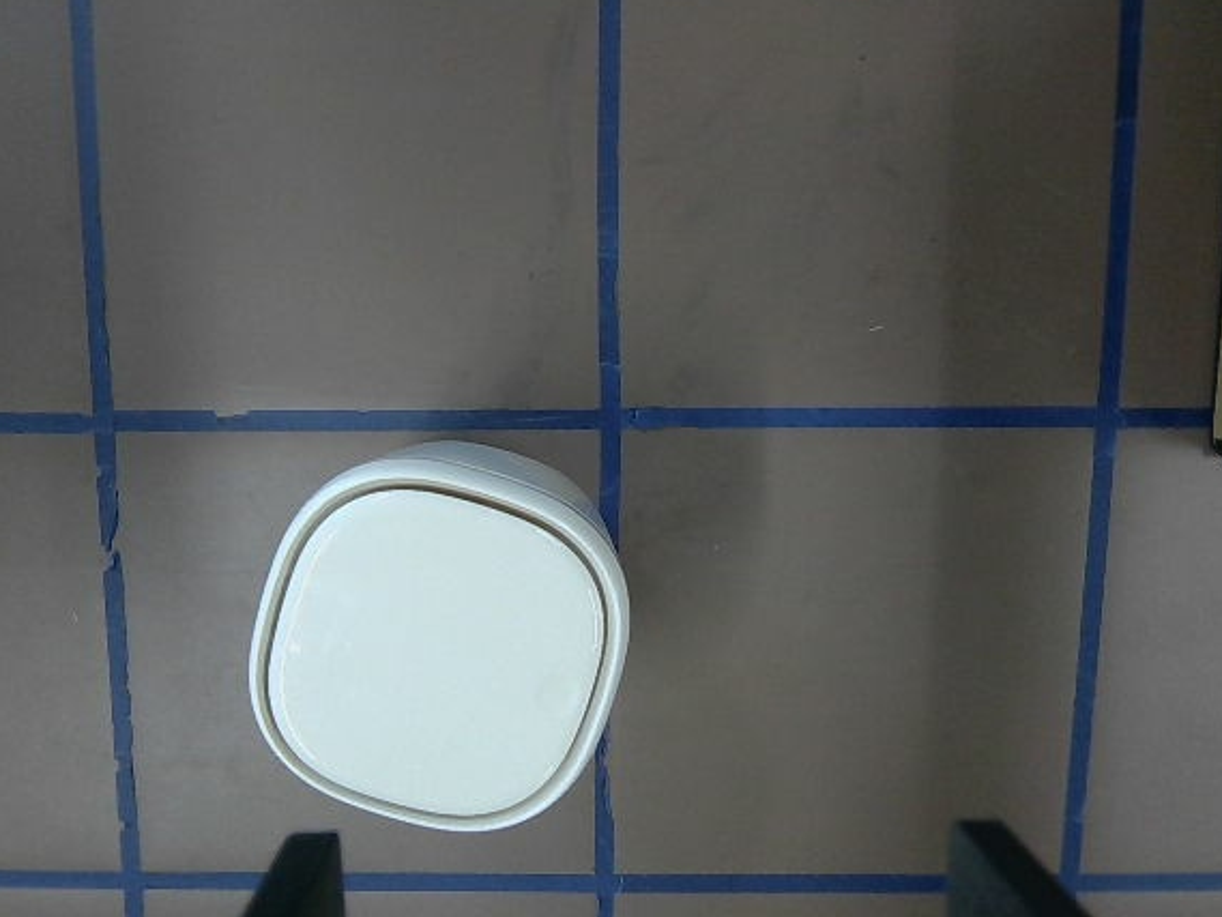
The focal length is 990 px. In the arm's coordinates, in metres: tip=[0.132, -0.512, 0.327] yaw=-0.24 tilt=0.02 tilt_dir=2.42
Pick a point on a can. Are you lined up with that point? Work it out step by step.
Can: pixel (443, 656)
Spot straight below the gripper: (612, 608)
Error right in the picture ≈ -0.060 m
Error up in the picture ≈ -0.016 m
Picture right, in the arm's axes = (cos(yaw), sin(yaw)) = (cos(-0.24), sin(-0.24)) = (0.971, -0.238)
Picture up, in the arm's axes = (-sin(yaw), cos(yaw)) = (0.238, 0.971)
Move = error right * picture right + error up * picture up = -0.060 * (0.971, -0.238) + (-0.016) * (0.238, 0.971) = (-0.062, -0.001) m
New position = tip + move = (0.132, -0.512) + (-0.062, -0.001) = (0.070, -0.513) m
Length of the move = sqrt((-0.062)^2 + (-0.001)^2) = 0.062 m
Lined up (within 0.02 m)? 0.062 >= 0.02, so no
